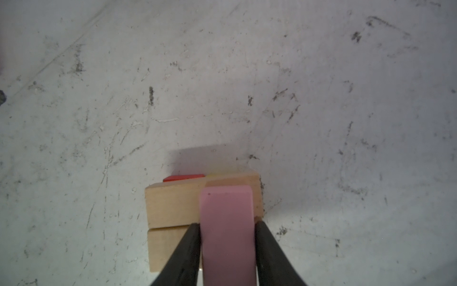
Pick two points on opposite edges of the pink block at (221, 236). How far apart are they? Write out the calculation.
Physical span ~ 2.8 cm
Edges: (201, 237), (254, 235)
Span in pixels = sqrt((254 - 201)**2 + (237 - 235)**2) = 53 px
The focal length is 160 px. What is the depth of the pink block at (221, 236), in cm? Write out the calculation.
Depth = focal length * physical span / span in pixels = 160 * 2.8 / 53 = 8.5 cm
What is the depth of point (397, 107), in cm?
12.4
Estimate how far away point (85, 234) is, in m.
0.138
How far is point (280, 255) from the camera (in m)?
0.067
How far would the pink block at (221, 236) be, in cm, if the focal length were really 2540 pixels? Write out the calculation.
Depth = focal length * physical span / span in pixels = 2540 * 2.8 / 53 = 134.2 cm
